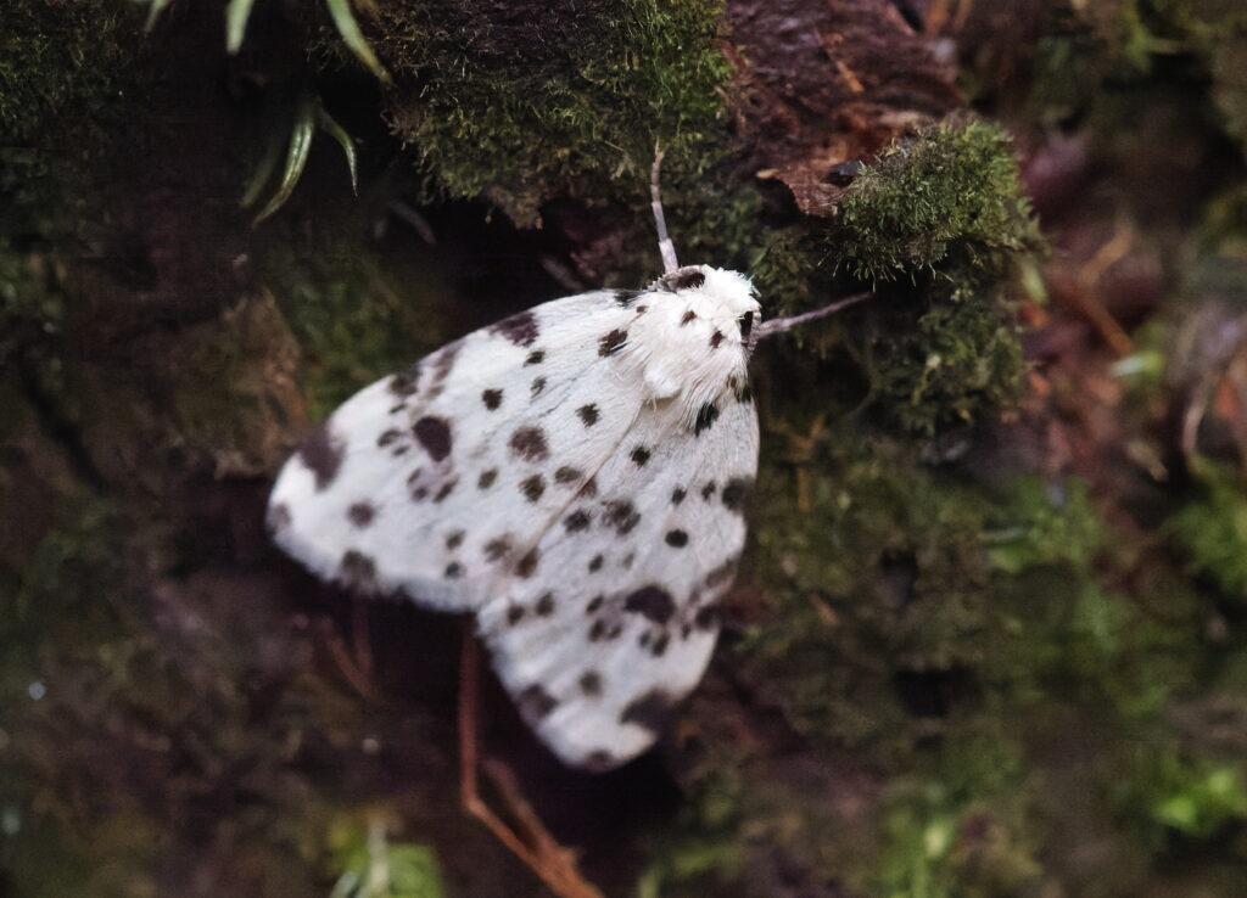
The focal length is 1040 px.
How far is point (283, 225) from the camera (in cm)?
4.2
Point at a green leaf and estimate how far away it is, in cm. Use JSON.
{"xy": [294, 156], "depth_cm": 4.0}
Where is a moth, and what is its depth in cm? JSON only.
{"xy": [558, 497], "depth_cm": 4.5}
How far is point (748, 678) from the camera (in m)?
0.049
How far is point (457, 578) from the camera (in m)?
0.046
